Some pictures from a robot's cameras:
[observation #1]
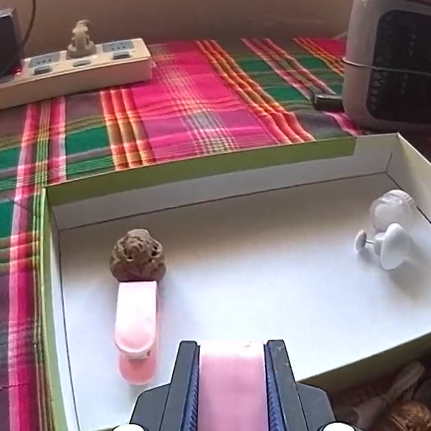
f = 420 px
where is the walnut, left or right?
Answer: Left
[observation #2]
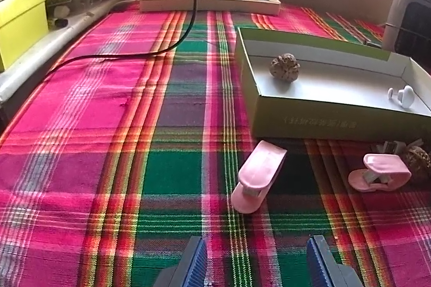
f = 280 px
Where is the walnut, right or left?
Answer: Right
